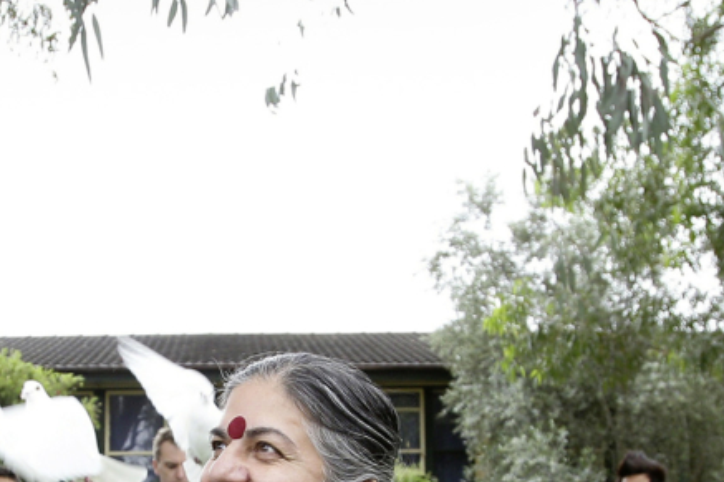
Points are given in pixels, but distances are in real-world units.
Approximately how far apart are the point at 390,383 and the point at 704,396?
4.39 metres

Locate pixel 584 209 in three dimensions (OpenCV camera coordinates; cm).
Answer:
(288, -40, 1606)

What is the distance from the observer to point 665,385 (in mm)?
15562

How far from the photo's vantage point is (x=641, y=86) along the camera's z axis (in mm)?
5426

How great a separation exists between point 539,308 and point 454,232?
352 centimetres

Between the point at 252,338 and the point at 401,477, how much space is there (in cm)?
910

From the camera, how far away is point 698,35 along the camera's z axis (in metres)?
9.10

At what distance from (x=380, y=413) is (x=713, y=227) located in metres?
11.2

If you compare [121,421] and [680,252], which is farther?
[121,421]

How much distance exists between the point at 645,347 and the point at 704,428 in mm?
2627

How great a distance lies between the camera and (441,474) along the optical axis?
699 inches

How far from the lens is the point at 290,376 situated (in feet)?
5.96

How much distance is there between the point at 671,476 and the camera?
628 inches

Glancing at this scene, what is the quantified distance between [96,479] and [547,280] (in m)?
12.1

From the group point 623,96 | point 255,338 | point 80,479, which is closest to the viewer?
point 80,479

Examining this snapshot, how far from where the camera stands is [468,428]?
1653 centimetres

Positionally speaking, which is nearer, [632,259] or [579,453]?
[632,259]

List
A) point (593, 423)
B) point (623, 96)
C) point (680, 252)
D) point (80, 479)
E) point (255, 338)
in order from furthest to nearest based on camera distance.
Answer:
point (255, 338), point (593, 423), point (680, 252), point (623, 96), point (80, 479)

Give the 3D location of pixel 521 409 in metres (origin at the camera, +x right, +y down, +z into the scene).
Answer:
(2.07, 2.21, 15.86)

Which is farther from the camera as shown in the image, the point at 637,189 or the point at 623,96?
the point at 637,189

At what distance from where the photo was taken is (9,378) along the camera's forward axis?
1200 cm

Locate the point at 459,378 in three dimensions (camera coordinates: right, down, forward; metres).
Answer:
(1.34, 1.90, 16.69)

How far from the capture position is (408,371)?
17688 millimetres
